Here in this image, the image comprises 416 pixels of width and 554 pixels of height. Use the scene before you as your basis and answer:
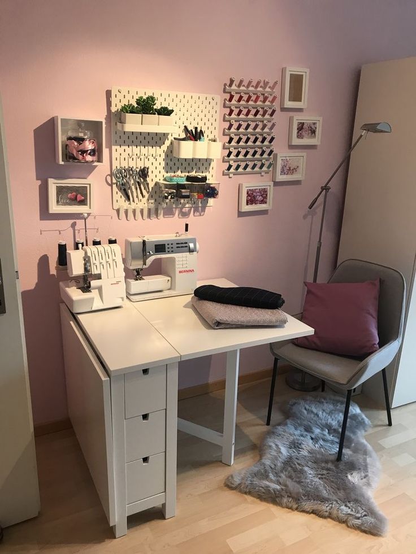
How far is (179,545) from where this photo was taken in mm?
1836

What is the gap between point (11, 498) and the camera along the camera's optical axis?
184 centimetres

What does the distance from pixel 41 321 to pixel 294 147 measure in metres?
1.74

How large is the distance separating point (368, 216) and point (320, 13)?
119cm

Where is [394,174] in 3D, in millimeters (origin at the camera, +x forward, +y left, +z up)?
(2617, -1061, 586)

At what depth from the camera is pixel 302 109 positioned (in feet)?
8.86

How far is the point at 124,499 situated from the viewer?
1817 millimetres

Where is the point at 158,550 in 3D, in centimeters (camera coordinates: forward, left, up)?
(181, 19, -108)

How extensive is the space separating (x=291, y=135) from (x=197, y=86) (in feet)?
2.15

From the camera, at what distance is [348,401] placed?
2.25m

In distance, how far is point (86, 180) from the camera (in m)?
2.17

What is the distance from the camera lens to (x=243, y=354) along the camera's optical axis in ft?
9.79

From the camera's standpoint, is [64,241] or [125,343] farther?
[64,241]

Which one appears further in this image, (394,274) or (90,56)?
(394,274)

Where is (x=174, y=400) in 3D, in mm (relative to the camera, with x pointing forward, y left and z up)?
(1806, 132, -484)

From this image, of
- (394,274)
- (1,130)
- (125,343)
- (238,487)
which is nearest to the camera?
(1,130)

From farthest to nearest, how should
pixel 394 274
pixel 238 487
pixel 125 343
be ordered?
pixel 394 274
pixel 238 487
pixel 125 343

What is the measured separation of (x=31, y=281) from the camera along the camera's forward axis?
222 centimetres

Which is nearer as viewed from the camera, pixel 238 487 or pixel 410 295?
pixel 238 487

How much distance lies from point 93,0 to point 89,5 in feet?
0.10

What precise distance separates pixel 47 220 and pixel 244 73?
1297 millimetres

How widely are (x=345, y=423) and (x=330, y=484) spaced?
292mm

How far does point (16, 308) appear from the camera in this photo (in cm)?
166
